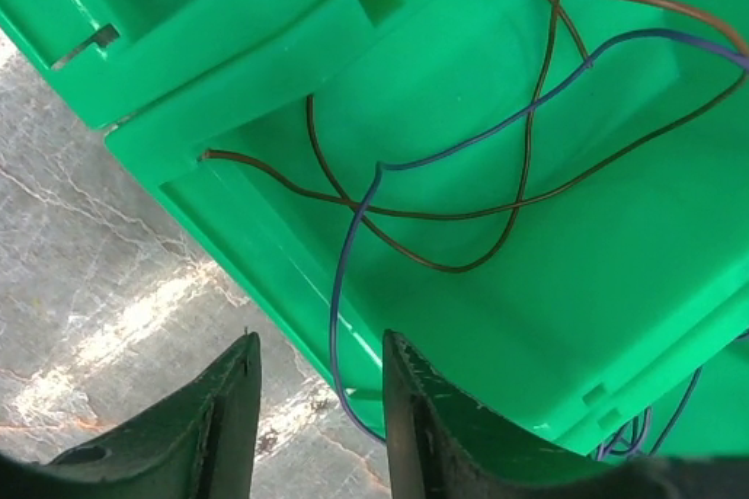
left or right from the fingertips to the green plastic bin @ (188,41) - Left.
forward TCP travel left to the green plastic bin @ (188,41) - 1.4 cm.
